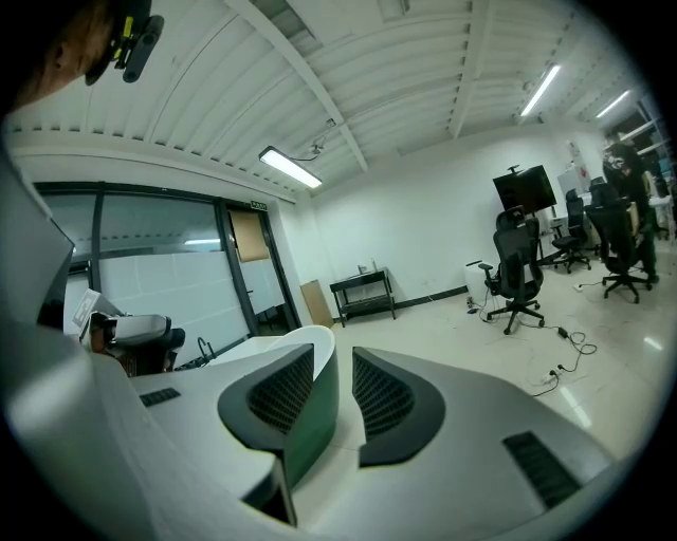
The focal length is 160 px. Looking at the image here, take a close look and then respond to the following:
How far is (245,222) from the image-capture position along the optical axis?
2371 millimetres

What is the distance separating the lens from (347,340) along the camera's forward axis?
2278 mm

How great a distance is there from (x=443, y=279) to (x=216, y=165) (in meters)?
3.858

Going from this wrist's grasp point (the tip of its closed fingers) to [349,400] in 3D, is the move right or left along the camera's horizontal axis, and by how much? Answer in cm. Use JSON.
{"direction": "right", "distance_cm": 12.4}

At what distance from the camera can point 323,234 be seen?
128.26 inches

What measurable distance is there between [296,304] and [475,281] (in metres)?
2.883

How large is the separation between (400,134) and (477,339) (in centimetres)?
306.5

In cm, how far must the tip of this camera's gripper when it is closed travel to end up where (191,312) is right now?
210.6

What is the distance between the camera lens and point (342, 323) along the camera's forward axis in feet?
9.970

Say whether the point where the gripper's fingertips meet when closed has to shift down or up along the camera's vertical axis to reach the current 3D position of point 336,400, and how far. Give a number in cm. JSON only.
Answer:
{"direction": "down", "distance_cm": 82.2}

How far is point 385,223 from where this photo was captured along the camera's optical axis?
2.748m

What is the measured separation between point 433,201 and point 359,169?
58.71 inches

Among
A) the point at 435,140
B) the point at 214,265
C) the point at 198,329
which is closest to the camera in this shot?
the point at 198,329

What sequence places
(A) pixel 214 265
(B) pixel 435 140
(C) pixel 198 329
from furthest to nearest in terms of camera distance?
(B) pixel 435 140
(A) pixel 214 265
(C) pixel 198 329

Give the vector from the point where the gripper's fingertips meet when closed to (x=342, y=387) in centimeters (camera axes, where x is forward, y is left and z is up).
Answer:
(120.4, -6.9, -106.8)

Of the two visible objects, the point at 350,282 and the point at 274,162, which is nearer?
the point at 274,162

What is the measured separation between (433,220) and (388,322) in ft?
6.171

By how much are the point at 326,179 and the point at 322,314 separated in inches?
105.57

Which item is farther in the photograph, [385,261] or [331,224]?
[331,224]

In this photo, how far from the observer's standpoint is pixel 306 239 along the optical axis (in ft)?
10.441

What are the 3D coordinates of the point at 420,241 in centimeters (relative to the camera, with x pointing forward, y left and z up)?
(254.7, -146.3, 47.8)

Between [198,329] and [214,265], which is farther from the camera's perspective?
[214,265]

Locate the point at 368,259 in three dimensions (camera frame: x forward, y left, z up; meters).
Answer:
(2.961, -0.621, 0.183)

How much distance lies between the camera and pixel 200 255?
5.402ft

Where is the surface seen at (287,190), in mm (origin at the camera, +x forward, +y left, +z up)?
(2876, 948, 1538)

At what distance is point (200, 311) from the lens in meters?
1.497

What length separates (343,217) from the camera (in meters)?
3.045
